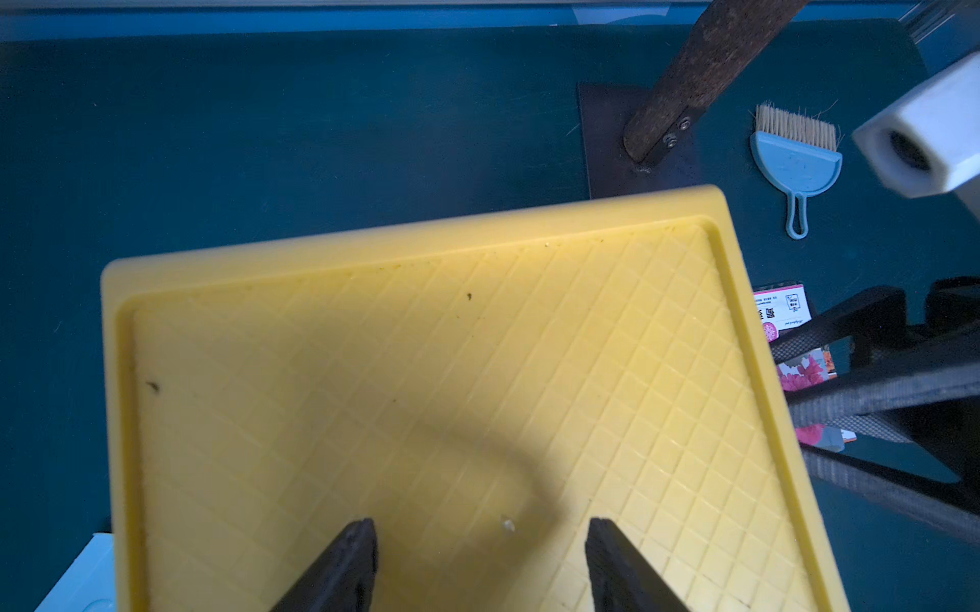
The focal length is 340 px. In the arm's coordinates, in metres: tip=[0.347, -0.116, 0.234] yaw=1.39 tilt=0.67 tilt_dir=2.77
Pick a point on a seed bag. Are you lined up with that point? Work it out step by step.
Seed bag: pixel (784, 313)
Going straight down, the gripper lands at: (483, 507)
Offset right in the picture: about 0.367 m
Offset up in the picture: about 0.106 m
Picture right, in the arm's axes = (cos(yaw), sin(yaw)) = (cos(1.39), sin(1.39)) = (0.180, 0.984)
Picture up, in the arm's axes = (-sin(yaw), cos(yaw)) = (-0.984, 0.180)
Move = offset right * picture right + offset up * picture up = 0.367 * (0.180, 0.984) + 0.106 * (-0.984, 0.180) = (-0.038, 0.380) m
Goal = tip + move = (0.347, -0.116) + (-0.038, 0.380) = (0.309, 0.264) m
Length of the move = sqrt((-0.038)^2 + 0.380^2) = 0.382 m
Lined up (within 0.02 m)? 0.382 >= 0.02, so no
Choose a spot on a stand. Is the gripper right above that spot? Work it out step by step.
Stand: pixel (635, 137)
Going straight down, the gripper lands at: (483, 507)
Offset right in the picture: about 0.192 m
Offset up in the picture: about 0.274 m
Picture right, in the arm's axes = (cos(yaw), sin(yaw)) = (cos(1.39), sin(1.39)) = (0.180, 0.984)
Picture up, in the arm's axes = (-sin(yaw), cos(yaw)) = (-0.984, 0.180)
Move = offset right * picture right + offset up * picture up = 0.192 * (0.180, 0.984) + 0.274 * (-0.984, 0.180) = (-0.235, 0.238) m
Goal = tip + move = (0.347, -0.116) + (-0.235, 0.238) = (0.112, 0.122) m
Length of the move = sqrt((-0.235)^2 + 0.238^2) = 0.334 m
Lined up (within 0.02 m)? 0.334 >= 0.02, so no
